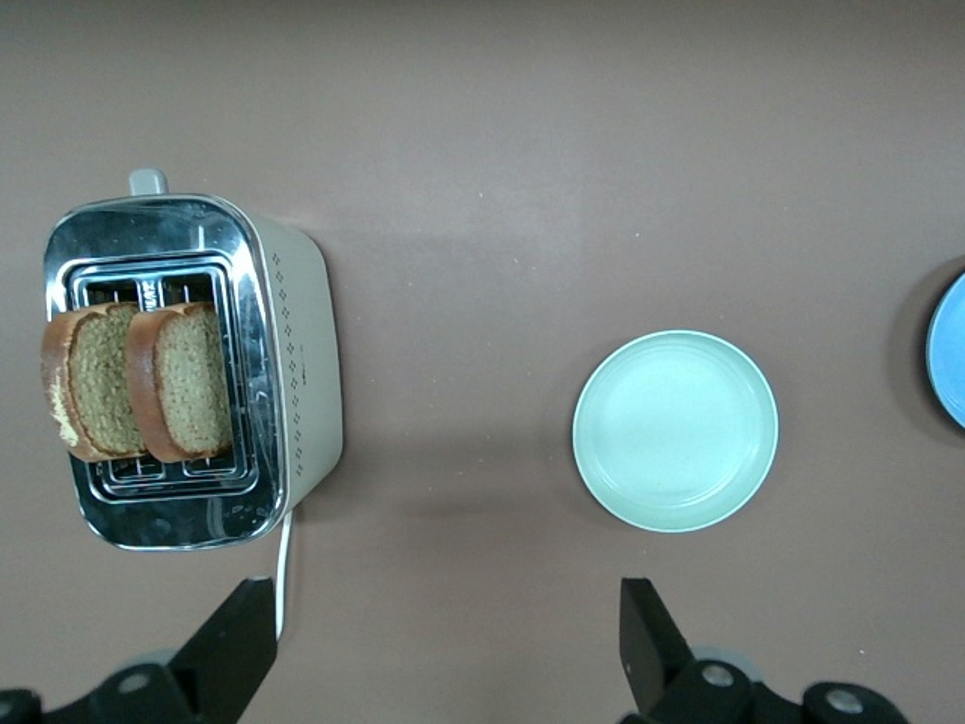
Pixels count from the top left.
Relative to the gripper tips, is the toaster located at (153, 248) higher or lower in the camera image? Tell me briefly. The toaster located at (153, 248) is higher in the camera image.
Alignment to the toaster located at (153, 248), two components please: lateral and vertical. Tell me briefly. Roughly 21.5 centimetres left and 12.3 centimetres up.
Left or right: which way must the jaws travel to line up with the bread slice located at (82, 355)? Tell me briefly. left
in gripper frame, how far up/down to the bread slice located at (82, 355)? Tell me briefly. You'd move 5.3 centimetres up.
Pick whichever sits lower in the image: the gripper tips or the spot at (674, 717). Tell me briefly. The spot at (674, 717) is lower in the image.
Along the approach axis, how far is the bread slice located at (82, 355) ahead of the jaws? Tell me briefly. About 20.6 centimetres.
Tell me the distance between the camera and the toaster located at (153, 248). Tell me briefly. About 38.9 centimetres.
